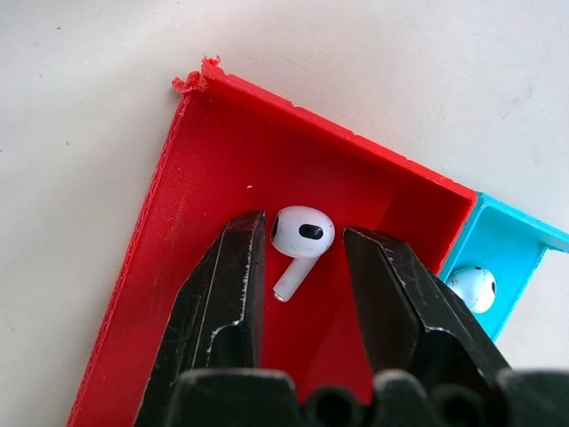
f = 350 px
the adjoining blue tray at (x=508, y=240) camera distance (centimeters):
12
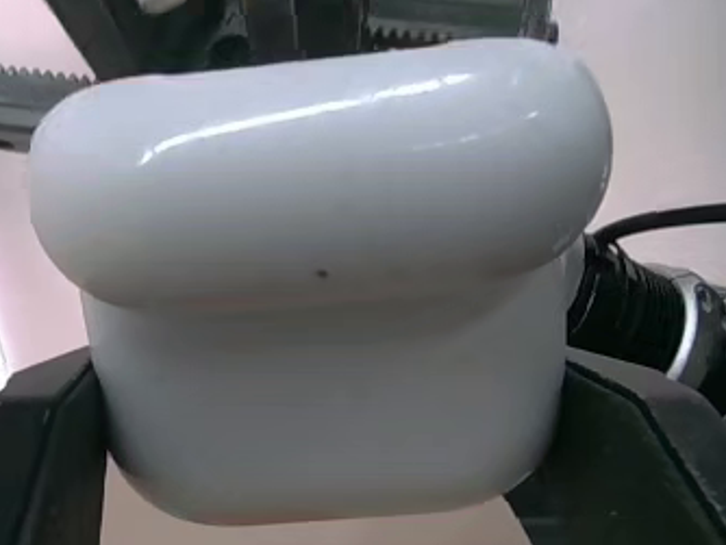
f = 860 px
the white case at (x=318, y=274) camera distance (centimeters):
7
